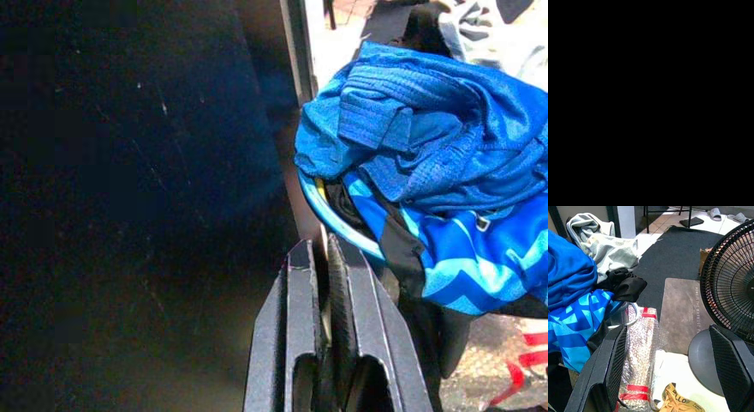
How much more distant from the viewpoint is the blue basket at pixel (343, 228) than point (187, 53)? Use meters. Roughly is fine.
0.16
Please compute the straight-line distance between the blue basket at pixel (343, 228) and point (516, 261). Use meters. Roughly is fine.
0.15
For this image, determine the depth of point (126, 236). Use meters. Roughly is fine.
0.16
depth check: point (200, 41) beyond point (516, 261)? True or false?
False
Estimate depth: point (237, 260). Use meters. Roughly is fine.
0.29
